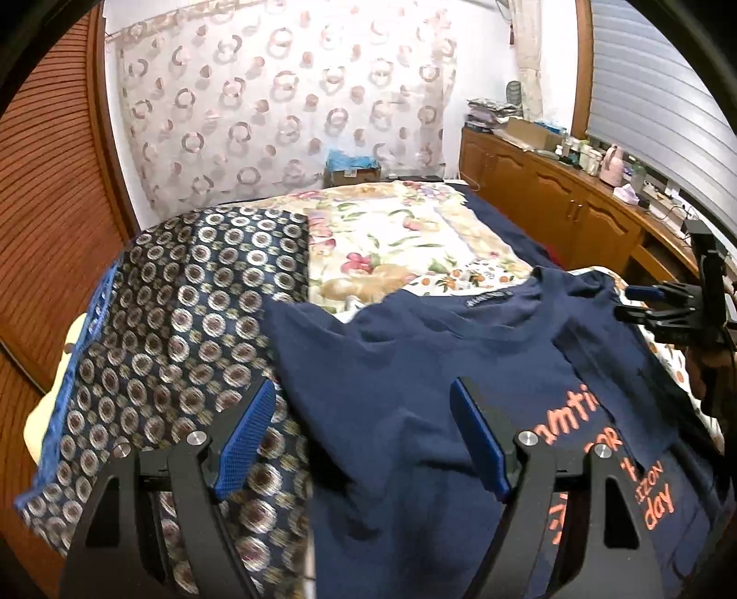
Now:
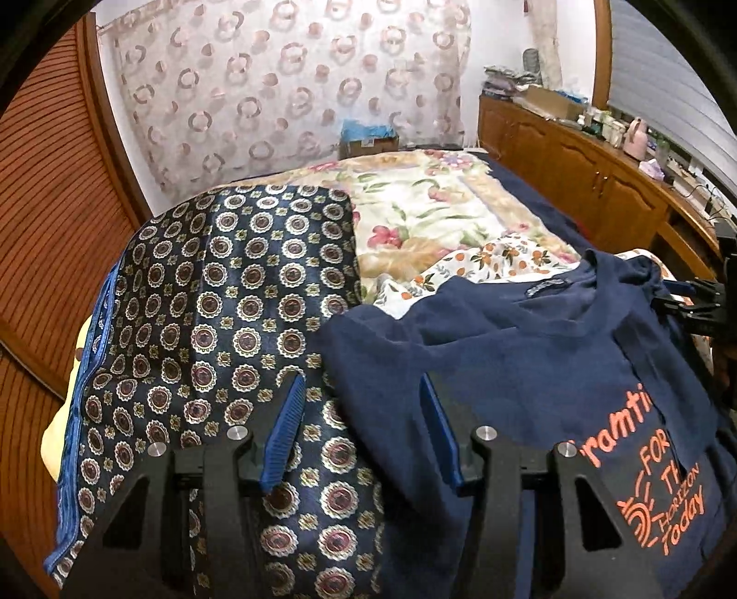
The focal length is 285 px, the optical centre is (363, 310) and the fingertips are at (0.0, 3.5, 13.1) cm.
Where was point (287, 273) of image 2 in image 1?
[249, 275]
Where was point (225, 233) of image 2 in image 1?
[205, 243]
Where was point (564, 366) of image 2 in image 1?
[500, 367]
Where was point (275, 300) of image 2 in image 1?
[238, 295]
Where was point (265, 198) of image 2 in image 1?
[238, 218]
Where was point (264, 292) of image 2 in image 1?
[230, 289]
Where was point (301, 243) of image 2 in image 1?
[262, 253]
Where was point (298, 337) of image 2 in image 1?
[252, 323]
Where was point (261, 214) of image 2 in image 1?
[234, 230]
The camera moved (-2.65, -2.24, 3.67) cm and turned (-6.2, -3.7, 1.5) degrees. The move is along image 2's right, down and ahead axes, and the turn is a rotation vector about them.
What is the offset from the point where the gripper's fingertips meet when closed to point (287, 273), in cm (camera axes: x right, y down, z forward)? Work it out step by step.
Same point in image 1: (249, 275)
Lens distortion: small
Without the rotation = (249, 275) rotated by (6.2, 3.7, -1.5) degrees = (267, 247)
Shift in y = 247 - 273 = -26 px
Pixels from centre = 247 - 310 = -63 px
Depth = (focal length * move down - pixels from centre * move ahead) / shift = (285 * (-2.24) - (-63) * 3.67) / (-26) = (-638.4 - (-231.21)) / (-26) = -407.19 / (-26) = 15.7 cm
Right of the camera: about -4.3 cm
Down from the camera: about -2.2 cm
From the fingertips = (right, down, depth) - fingertips = (-4.3, -2.2, 15.7) - (0.0, 3.5, 13.1) = (-4.3, -5.7, 2.6) cm
Between the fingers? no
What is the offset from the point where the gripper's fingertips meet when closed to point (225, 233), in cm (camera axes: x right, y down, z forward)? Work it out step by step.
Same point in image 1: (205, 243)
Lens distortion: too large to triangulate
Depth by eye: about 15.5 cm
Right of the camera: about -8.5 cm
Down from the camera: about -4.7 cm
From the fingertips = (right, down, depth) - fingertips = (-8.5, -4.7, 15.5) - (0.0, 3.5, 13.1) = (-8.5, -8.2, 2.4) cm
Between the fingers? no
